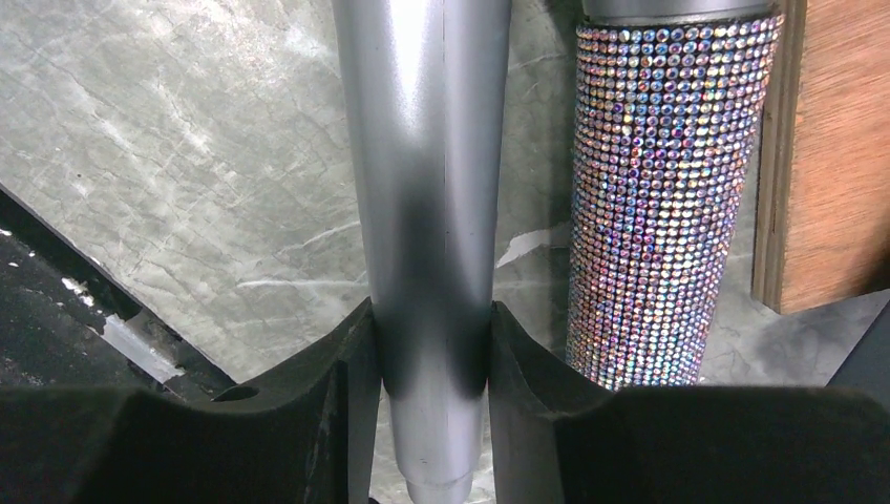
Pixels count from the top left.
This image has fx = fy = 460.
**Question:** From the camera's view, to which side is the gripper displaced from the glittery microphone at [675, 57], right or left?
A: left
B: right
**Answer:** A: left

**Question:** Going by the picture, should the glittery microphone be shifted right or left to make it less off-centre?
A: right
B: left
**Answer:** B: left

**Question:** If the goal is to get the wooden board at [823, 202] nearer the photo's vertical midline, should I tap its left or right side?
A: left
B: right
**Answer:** B: right

